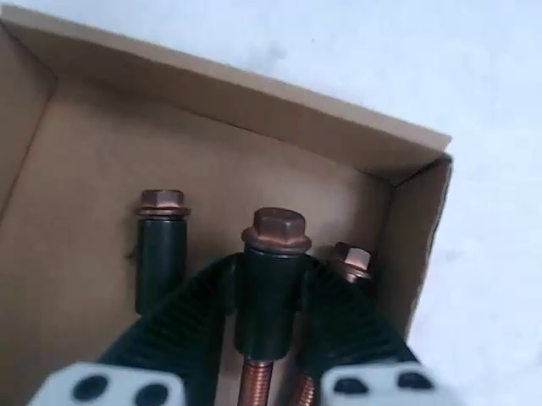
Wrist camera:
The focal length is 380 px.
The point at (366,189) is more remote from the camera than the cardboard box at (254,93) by 38 millimeters.
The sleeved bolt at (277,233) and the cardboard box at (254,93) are 46 millimeters apart.
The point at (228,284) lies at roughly 115 millimeters from the camera.
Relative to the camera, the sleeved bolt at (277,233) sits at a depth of 114 millimeters.
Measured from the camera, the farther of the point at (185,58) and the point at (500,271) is the point at (500,271).
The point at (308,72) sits 168 millimeters from the camera.
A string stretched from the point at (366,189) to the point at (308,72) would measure 57 millimeters.
